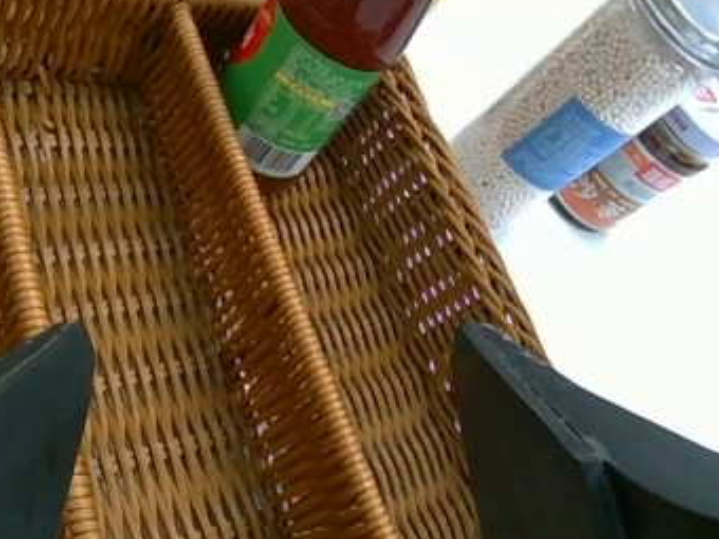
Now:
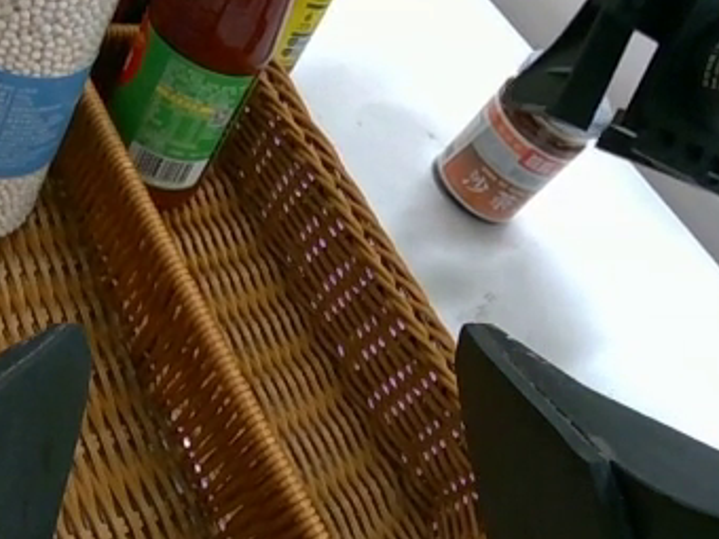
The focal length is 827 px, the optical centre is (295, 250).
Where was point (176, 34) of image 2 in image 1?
[305, 20]
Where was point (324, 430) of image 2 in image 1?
[408, 449]
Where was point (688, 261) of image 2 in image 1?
out of view
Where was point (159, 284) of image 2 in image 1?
[261, 291]
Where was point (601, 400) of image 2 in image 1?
on the gripper
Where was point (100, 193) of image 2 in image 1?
[204, 180]
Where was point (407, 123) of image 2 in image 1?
hidden
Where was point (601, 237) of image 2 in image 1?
[703, 253]
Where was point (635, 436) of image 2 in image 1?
on the gripper
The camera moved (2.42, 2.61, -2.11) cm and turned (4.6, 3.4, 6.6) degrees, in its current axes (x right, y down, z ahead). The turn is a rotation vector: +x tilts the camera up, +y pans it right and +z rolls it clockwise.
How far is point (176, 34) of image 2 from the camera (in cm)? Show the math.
Match in image 1: (305, 20)
Lens distortion: small
With the camera's turn undone = (305, 20) rotated by (-4.6, -3.4, -6.6) degrees = (234, 93)
Shift in y = 93 − 34 = 59 px
Pixels from centre = 93 − 250 = -157 px
Depth = (focal length × move down − pixels from centre × move ahead) ÷ shift = (827 × 2.61 − (-157) × (-2.11)) ÷ 59 = (2158.47 − 331.27) ÷ 59 = 1827.2 ÷ 59 = 31.0 cm
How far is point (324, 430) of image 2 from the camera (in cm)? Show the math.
Match in image 1: (408, 449)
Lens distortion: small
With the camera's turn undone = (408, 449) rotated by (-4.6, -3.4, -6.6) degrees = (387, 507)
Shift in y = 507 − 430 = 77 px
Pixels from centre = 507 − 250 = 257 px
Depth = (focal length × move down − pixels from centre × move ahead) ÷ shift = (827 × 2.61 − 257 × (-2.11)) ÷ 77 = (2158.47 − (-542.27)) ÷ 77 = 2700.74 ÷ 77 = 35.1 cm
